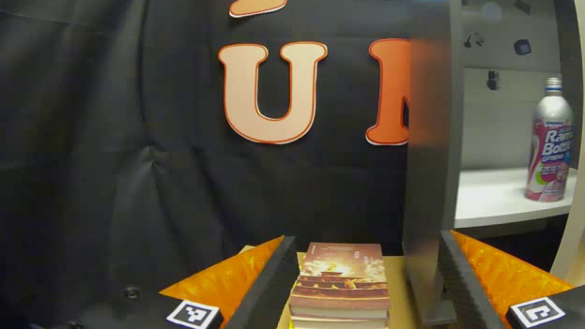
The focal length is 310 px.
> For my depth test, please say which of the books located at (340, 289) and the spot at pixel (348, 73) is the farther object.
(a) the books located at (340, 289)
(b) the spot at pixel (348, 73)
(b)
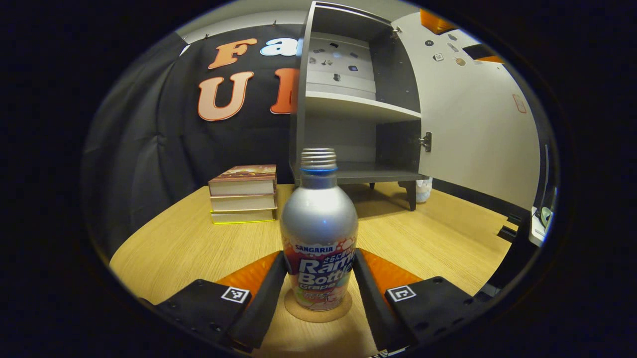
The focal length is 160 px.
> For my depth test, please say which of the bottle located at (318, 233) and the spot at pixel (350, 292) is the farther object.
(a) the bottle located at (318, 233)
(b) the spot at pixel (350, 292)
(b)
